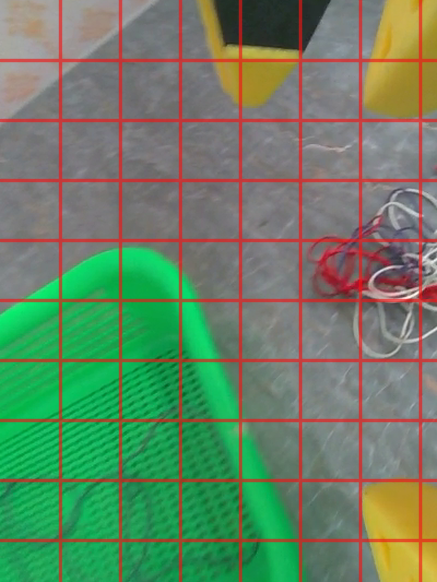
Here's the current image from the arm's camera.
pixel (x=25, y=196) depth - 50.7 cm
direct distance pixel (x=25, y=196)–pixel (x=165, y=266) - 31.7 cm
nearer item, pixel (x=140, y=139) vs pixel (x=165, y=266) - Pixel (x=165, y=266)
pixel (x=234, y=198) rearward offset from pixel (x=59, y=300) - 8.5 cm
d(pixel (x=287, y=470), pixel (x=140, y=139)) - 35.8 cm
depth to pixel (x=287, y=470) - 29.5 cm
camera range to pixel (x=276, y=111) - 40.6 cm
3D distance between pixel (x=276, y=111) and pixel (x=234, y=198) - 9.5 cm
